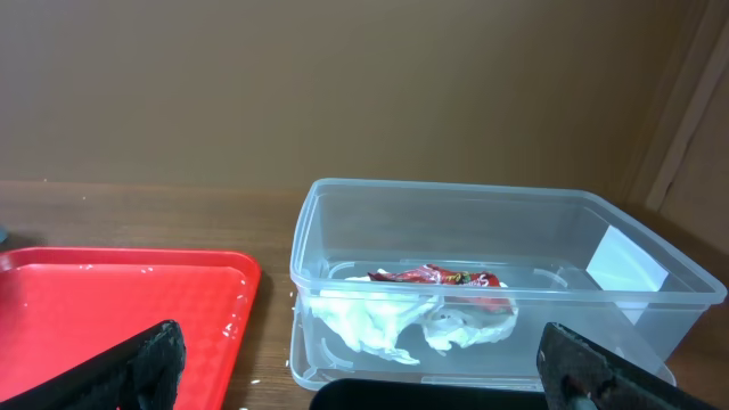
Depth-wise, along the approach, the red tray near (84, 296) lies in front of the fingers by 21.9 cm.
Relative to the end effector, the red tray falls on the left.
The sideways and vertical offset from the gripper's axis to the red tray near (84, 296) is 27.6 cm to the left and 16.4 cm down.
